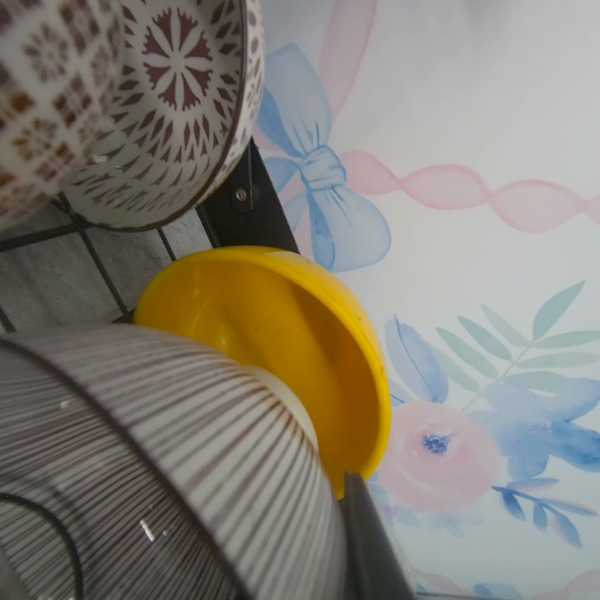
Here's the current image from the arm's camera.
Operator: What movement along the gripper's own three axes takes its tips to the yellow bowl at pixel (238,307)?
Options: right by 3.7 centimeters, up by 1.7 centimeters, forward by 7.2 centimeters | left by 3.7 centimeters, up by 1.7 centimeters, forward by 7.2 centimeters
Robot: left by 3.7 centimeters, up by 1.7 centimeters, forward by 7.2 centimeters
